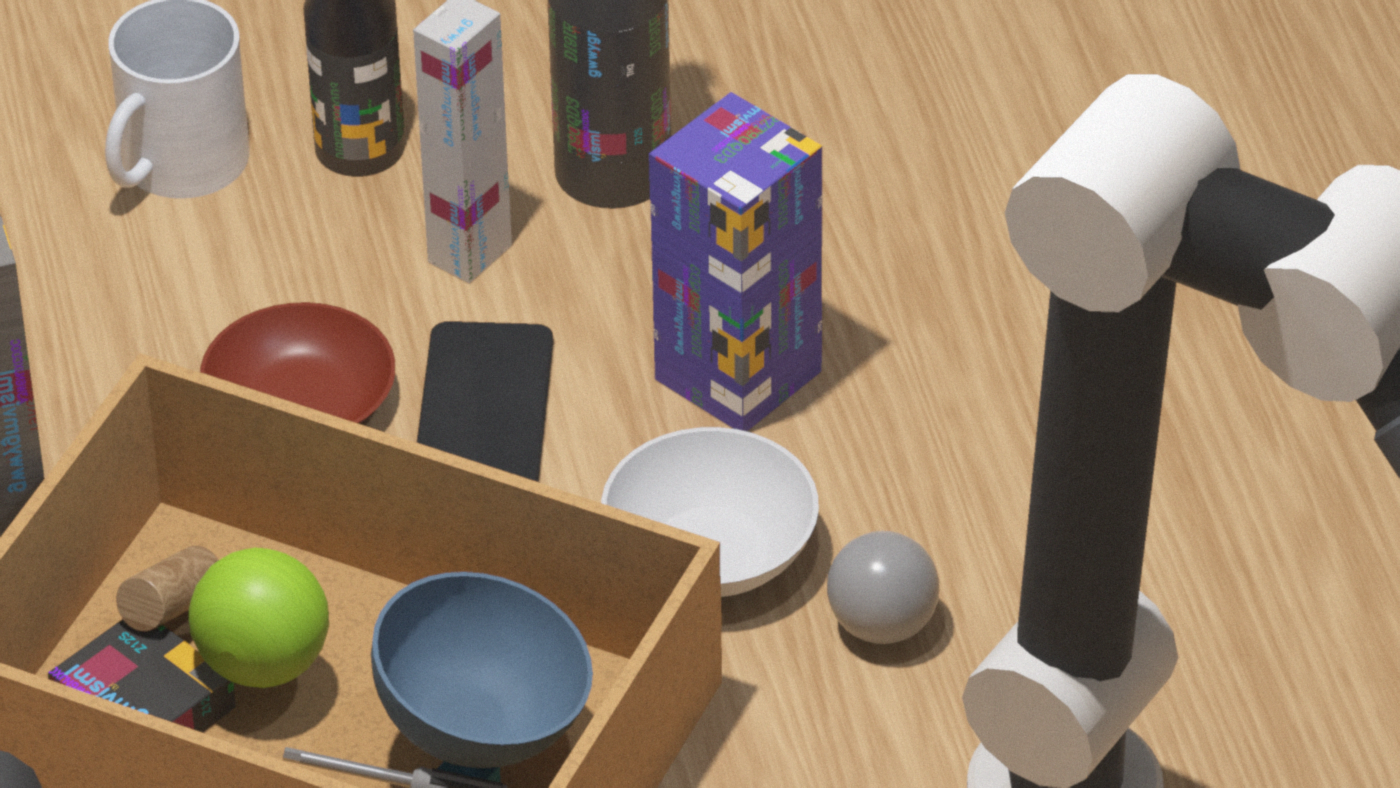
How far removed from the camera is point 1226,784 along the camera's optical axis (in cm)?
328.4

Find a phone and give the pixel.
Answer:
[488, 393]

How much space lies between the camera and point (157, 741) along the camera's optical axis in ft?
10.402

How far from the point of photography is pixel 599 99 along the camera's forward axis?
3.570 m

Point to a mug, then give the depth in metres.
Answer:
(177, 100), 3.588 metres

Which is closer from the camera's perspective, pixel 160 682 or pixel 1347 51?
pixel 160 682

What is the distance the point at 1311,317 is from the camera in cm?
289.0

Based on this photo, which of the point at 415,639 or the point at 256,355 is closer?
the point at 415,639

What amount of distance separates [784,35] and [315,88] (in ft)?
1.086

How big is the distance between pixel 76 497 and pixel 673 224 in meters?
0.395

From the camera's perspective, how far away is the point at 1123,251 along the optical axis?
2.865 metres

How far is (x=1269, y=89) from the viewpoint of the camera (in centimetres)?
371.0

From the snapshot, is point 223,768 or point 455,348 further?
point 455,348

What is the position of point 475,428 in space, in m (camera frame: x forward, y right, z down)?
(3.486, -0.138, 0.021)

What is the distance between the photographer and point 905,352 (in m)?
3.540

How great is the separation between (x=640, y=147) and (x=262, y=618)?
0.496 metres

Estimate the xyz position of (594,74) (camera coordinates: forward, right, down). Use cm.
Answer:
(355.6, -6.6, -20.0)

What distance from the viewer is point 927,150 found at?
3.672m

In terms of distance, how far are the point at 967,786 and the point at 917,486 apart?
267 millimetres
